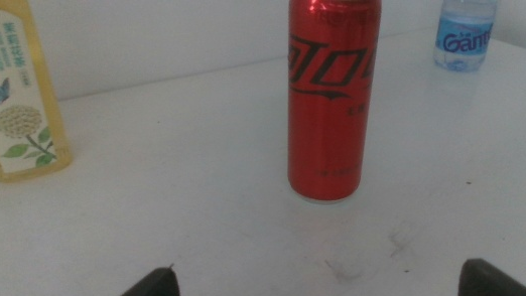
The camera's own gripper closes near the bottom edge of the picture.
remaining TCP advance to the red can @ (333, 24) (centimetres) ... 17
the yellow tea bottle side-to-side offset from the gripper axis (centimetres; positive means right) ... -21
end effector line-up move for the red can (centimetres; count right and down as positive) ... (1, -6)
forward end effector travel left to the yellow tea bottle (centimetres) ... 23
